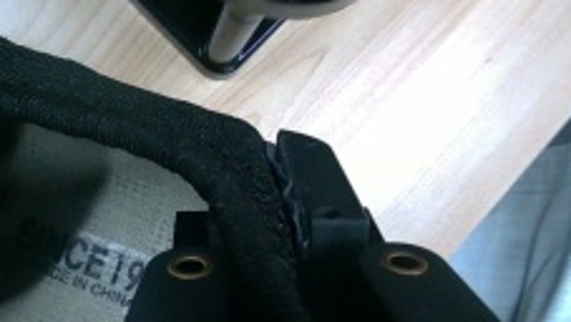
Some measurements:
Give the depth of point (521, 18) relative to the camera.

32 cm

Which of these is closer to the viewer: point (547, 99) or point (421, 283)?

point (421, 283)

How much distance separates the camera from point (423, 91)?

30 cm

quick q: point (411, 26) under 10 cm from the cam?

no

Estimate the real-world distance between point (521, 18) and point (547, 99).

5 cm

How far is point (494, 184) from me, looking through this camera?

31 cm

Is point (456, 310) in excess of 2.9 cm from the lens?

yes

